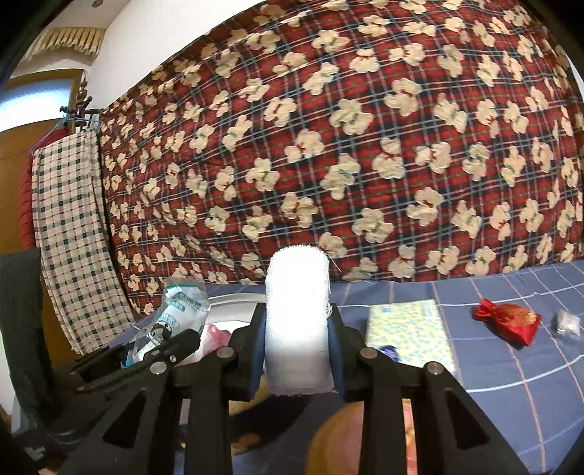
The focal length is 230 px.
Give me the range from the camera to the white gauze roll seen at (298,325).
10.5 centimetres
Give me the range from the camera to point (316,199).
42.7 centimetres
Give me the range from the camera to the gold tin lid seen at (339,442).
11.4 centimetres
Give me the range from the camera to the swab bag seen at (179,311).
15.6 centimetres
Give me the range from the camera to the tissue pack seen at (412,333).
20.8 centimetres
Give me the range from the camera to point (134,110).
52.8 centimetres
